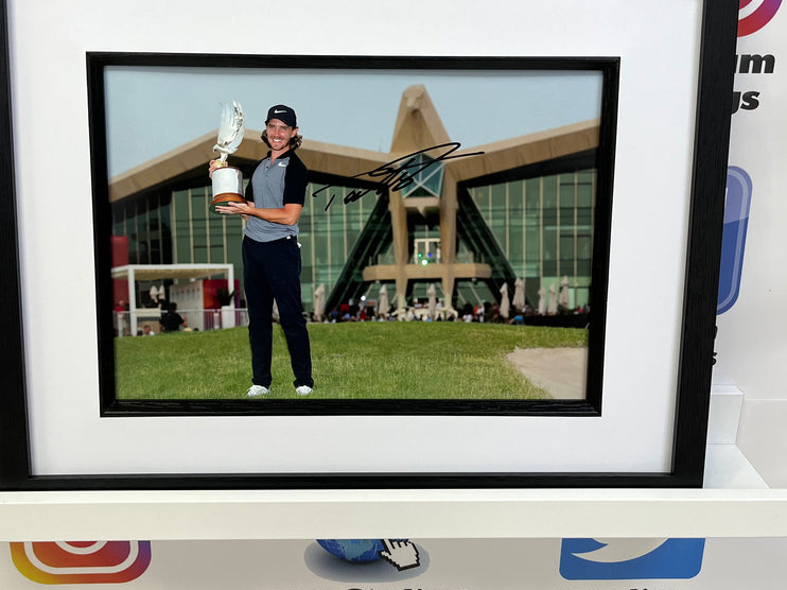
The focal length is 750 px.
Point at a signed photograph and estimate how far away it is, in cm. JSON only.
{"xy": [349, 233], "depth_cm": 46.3}
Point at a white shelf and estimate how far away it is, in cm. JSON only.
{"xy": [315, 516], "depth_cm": 44.7}
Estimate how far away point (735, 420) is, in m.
0.518
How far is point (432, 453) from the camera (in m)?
0.465
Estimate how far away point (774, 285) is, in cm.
51.5
